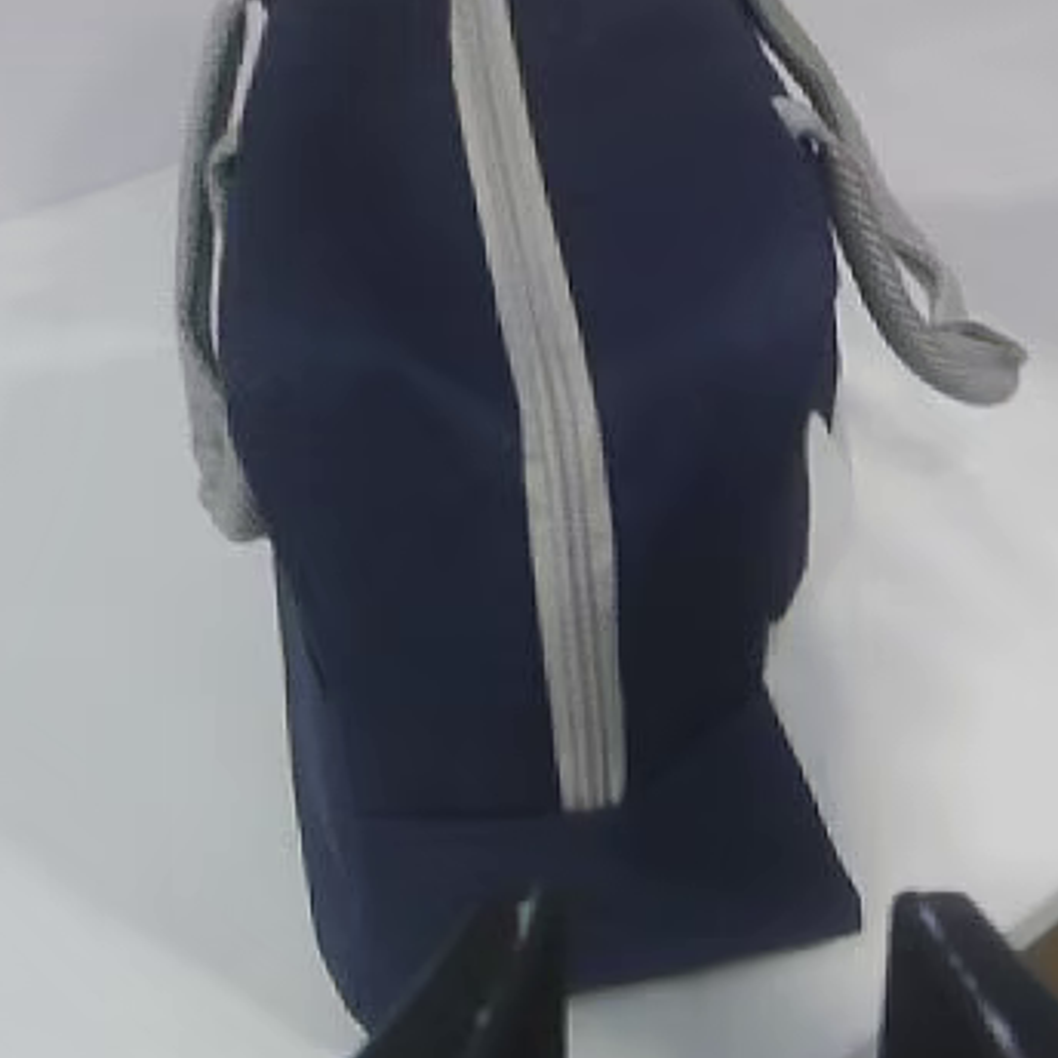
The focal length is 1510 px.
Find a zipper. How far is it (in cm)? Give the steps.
Pixel: (567, 502)
Endpoints: (508, 365), (587, 353)
Size in pixels = √((587 - 508)² + (365 - 353)²) = 80 px
Physical size ≈ 1.5 cm
Depth = focal length · physical size / size in pixels = 1510 · 1.5 / 80 = 28.3 cm
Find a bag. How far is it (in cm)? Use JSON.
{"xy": [521, 201], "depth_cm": 29.0}
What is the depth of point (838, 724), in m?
0.474
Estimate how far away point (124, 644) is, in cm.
51.7
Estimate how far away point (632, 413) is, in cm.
28.2
